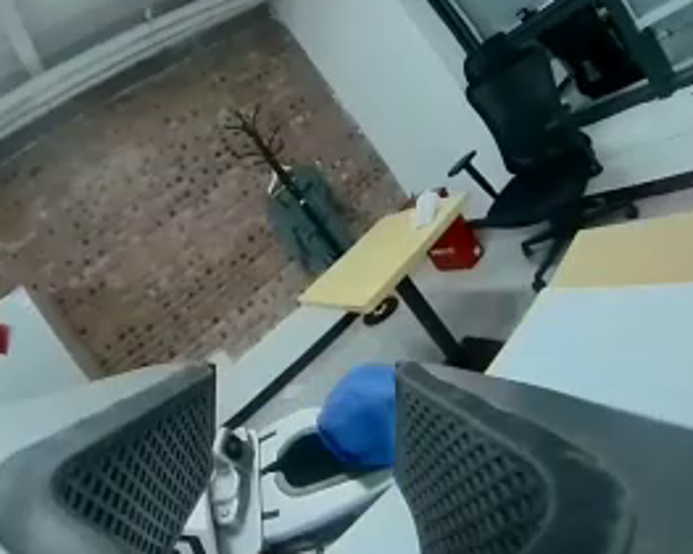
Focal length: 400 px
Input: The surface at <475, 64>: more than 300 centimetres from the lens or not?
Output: no
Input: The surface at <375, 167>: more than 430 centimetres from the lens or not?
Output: no
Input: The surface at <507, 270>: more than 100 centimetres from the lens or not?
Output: yes
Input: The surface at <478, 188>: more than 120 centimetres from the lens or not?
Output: yes
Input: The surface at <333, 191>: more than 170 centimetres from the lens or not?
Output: yes
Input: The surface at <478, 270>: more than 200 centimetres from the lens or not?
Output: yes
